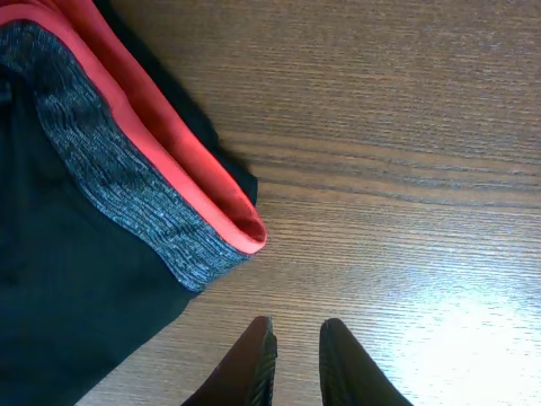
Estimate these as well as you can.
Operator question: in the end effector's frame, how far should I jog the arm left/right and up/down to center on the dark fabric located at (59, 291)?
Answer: left 5.8 in / down 2.8 in
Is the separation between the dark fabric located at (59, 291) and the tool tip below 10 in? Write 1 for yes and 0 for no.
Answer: 1
